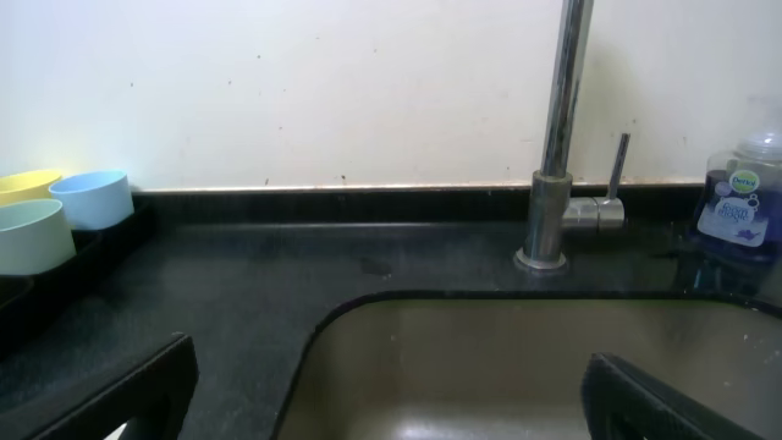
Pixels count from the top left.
How far does the TCP still need to travel forward to reach the level of the tap located at <560, 135>? Tell me briefly. Answer: 30.3 cm forward.
Which way should I jog the tool to line it up with the tap located at <560, 135>, left or right? Tell me briefly. Answer: My answer: right.
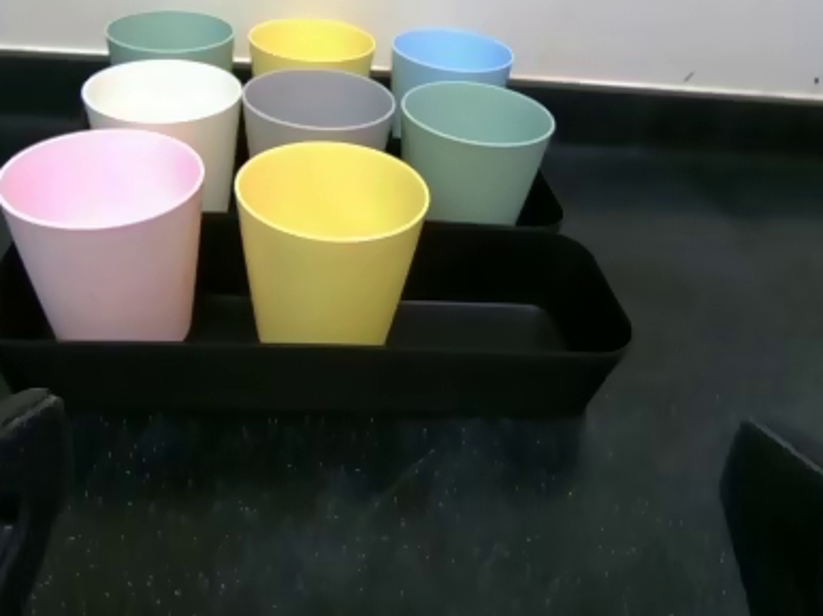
How far does the TCP still need to travel forward to reach the level of the tray located at <312, 374>? Tell me briefly. Answer: 14.4 cm forward.
Which way should I jog the tool to line it up with the tray located at <312, 374>, left or right? Tell me briefly. Answer: My answer: left.
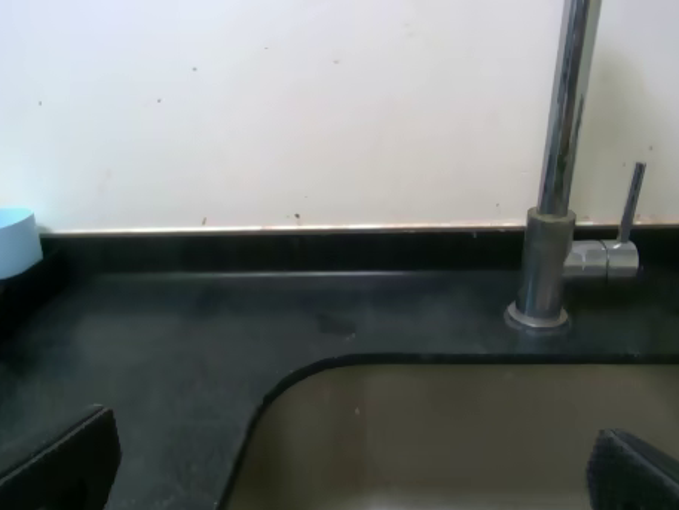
How far does the TCP still need to travel forward to reach the level of the faucet located at <556, 177>? Tell me briefly. Answer: 30.3 cm forward.
Which way should I jog the tool to line it up with the faucet located at <556, 177>, left or right? Tell me briefly. Answer: My answer: right.
